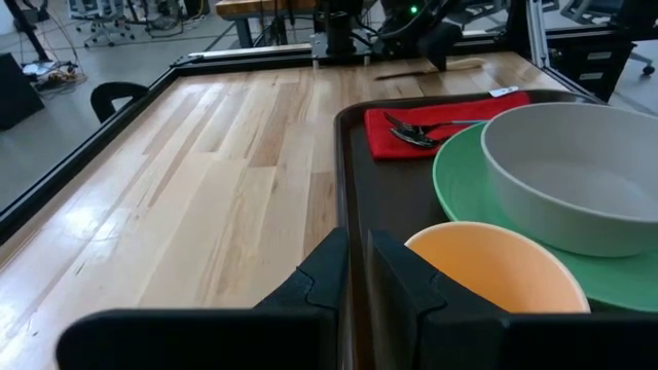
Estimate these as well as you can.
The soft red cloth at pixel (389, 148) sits 16.4 inches from the camera.
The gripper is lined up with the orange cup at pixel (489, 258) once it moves 3.2 inches to the right and 1.9 inches down.
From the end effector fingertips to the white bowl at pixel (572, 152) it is 12.9 inches.
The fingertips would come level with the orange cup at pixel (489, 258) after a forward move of 2.7 inches.
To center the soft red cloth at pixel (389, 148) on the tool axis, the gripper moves 2.4 inches to the right and 1.6 inches down.
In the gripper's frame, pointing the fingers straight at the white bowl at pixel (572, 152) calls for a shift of 9.1 inches to the right and 1.0 inches down.
